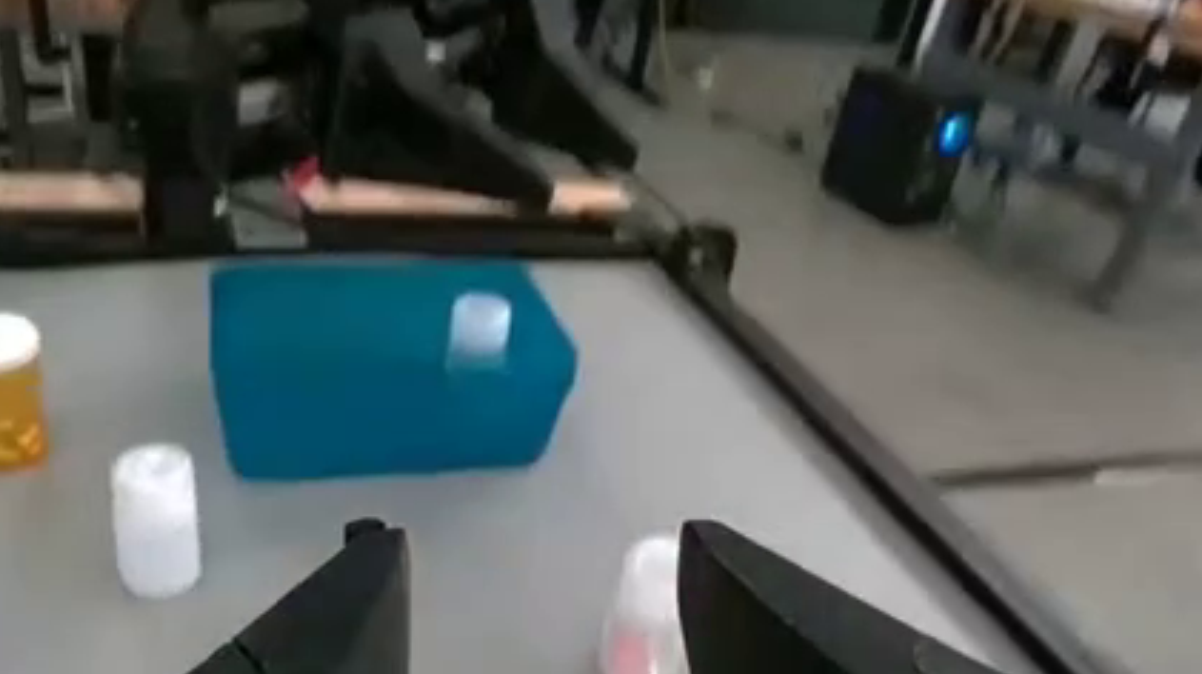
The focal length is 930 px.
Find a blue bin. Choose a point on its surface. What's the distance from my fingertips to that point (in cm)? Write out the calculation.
Where the fingertips would meet: at (570, 582), depth: about 10.9 cm
Blue bin: at (346, 401), depth: about 46.8 cm
Ahead = object depth - fingertip depth = 46.8 - 10.9 = 35.9 cm
Right of the fingertips: about -7.7 cm
Down from the fingertips: about -3.0 cm
Distance = sqrt(ahead^2 + right^2 + down^2) = sqrt(35.9^2 + (-7.7)^2 + (-3.0)^2) = 36.8 cm
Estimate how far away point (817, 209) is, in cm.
386.9
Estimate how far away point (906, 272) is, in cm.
339.4
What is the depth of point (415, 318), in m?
0.564
